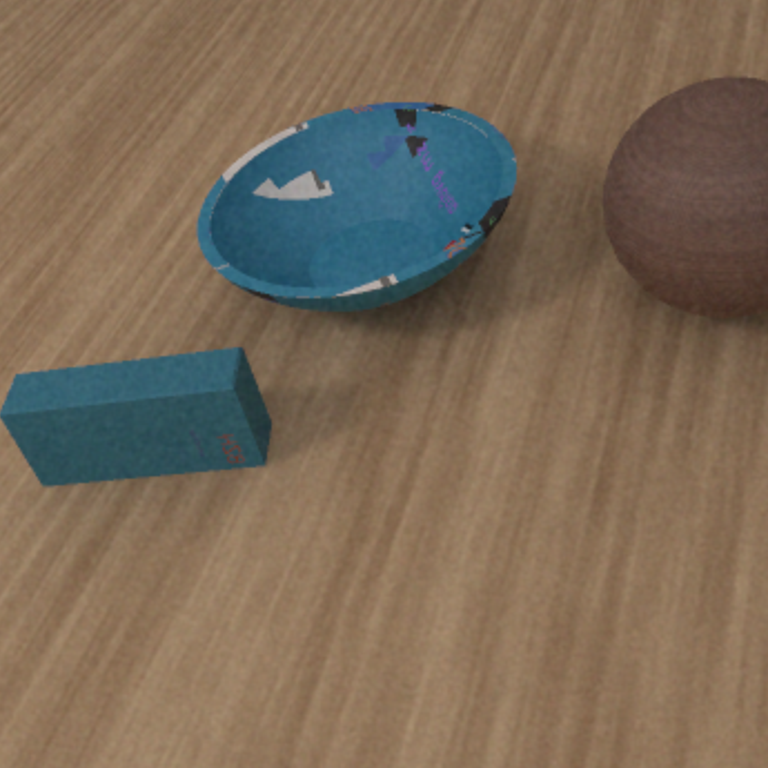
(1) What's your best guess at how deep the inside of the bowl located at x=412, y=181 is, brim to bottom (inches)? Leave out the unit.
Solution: 1.1
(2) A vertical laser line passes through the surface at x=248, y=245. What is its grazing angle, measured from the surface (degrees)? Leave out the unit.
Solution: 43
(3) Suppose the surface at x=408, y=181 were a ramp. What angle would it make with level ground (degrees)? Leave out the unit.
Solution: 41
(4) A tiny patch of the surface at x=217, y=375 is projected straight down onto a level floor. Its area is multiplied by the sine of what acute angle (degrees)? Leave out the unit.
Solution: 89
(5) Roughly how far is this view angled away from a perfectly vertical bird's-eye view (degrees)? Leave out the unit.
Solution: 46
